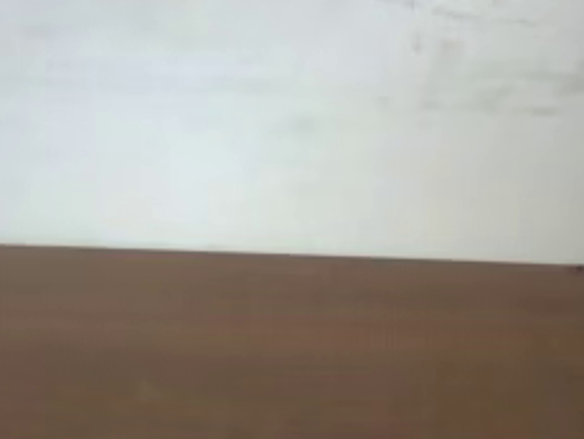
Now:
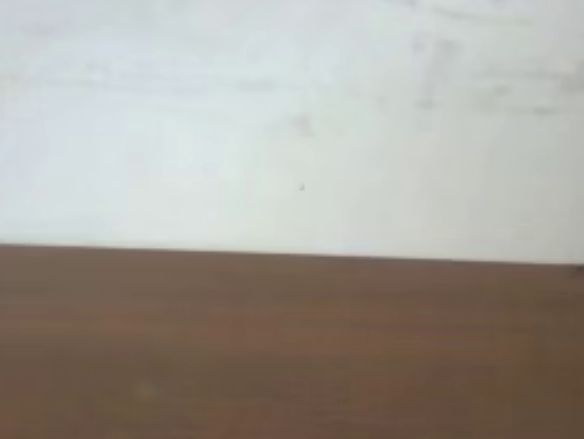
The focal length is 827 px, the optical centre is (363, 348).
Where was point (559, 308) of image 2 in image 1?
[559, 308]
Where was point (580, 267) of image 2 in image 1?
[579, 268]
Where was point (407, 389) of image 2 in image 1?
[407, 389]
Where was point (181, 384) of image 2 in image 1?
[181, 384]
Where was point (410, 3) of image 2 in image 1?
[409, 3]
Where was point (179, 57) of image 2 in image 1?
[178, 56]
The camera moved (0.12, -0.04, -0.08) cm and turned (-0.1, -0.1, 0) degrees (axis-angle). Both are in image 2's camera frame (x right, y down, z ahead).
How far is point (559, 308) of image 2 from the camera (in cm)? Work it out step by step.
In image 1: (559, 308)
Lens distortion: small
With the camera's turn undone = (559, 308) rotated by (0.1, 0.1, 0) degrees = (561, 307)
Shift in x = 561 - 559 = 2 px, too small to triangulate
Depth by eye ≈ 56.4 cm
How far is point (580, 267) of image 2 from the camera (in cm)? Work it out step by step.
In image 1: (579, 268)
Lens distortion: small
With the camera's turn undone = (579, 268) rotated by (0.1, 0.1, 0) degrees = (581, 267)
Shift in x = 581 - 580 = 1 px, too small to triangulate
Depth by eye ≈ 62.5 cm
